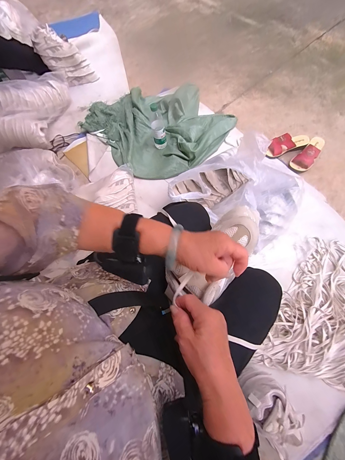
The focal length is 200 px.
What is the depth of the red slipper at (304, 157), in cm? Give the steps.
Edge pixels: (323, 139), (293, 171)
True span parallel to the image plane: about 20.8 cm
Span in pixels = sqrt((323 - 293)^2 + (171 - 139)^2) = 44 px
Distance = focal length * true span / span in pixels = 200 * 20.8 / 44 = 94.5 cm
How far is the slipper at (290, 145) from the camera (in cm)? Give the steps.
Edge pixels: (265, 155), (309, 138)
True span parallel to the image plane: about 23.2 cm
Span in pixels = sqrt((309 - 265)^2 + (155 - 138)^2) = 47 px
Distance = focal length * true span / span in pixels = 200 * 23.2 / 47 = 98.7 cm
